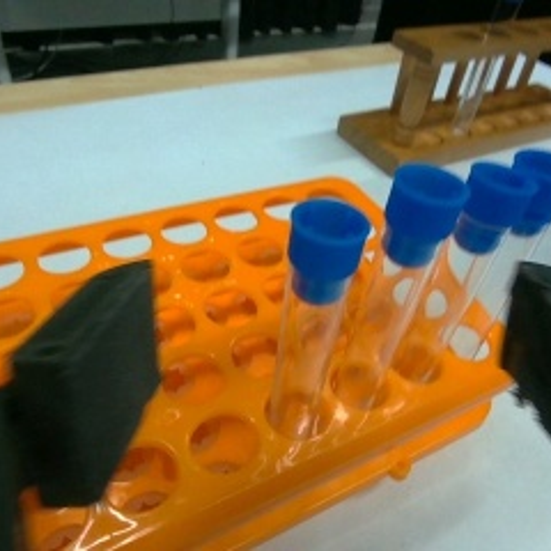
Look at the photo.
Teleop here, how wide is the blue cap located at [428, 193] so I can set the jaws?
Approx. 14 mm.
